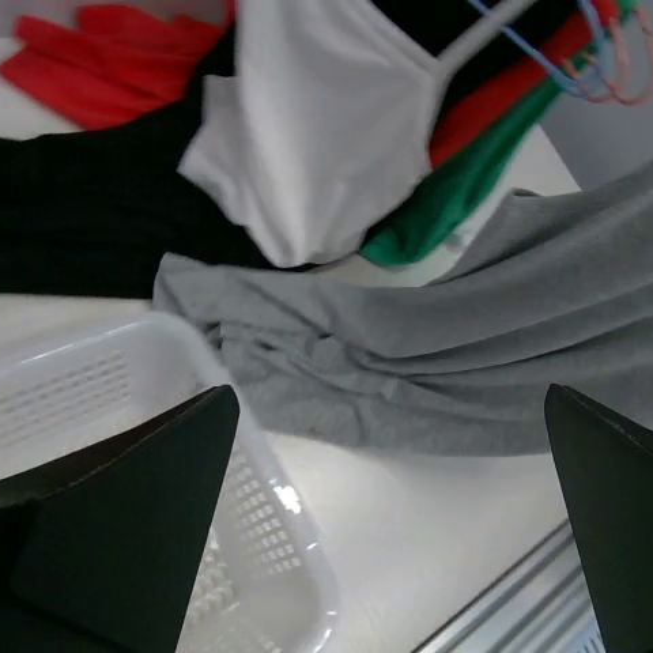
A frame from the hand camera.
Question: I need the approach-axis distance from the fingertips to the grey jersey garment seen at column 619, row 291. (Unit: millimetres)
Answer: 166 mm.

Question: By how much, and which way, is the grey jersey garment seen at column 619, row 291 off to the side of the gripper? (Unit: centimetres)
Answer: 15.1 cm to the right.

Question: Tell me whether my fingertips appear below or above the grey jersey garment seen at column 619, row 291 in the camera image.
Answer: Below.

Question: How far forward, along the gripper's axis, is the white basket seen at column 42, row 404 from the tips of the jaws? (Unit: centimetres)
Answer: 11.8 cm.

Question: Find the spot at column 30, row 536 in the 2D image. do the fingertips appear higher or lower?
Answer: Higher.

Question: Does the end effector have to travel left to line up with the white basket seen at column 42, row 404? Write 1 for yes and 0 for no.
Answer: 1

